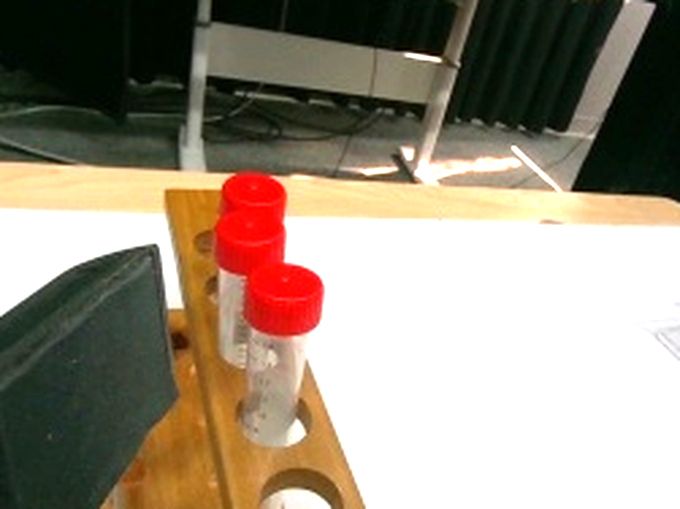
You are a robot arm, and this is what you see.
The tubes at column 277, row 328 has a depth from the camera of 6.1 in.
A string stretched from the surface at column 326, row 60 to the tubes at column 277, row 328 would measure 66.6 in.
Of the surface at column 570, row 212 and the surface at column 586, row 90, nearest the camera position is the surface at column 570, row 212.
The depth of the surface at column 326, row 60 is 68.5 in.
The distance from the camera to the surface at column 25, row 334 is 2.6 in.
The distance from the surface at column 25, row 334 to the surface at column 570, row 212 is 23.8 in.
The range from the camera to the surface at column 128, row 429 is 3.1 in.
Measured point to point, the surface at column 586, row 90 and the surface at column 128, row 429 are 114.8 in apart.
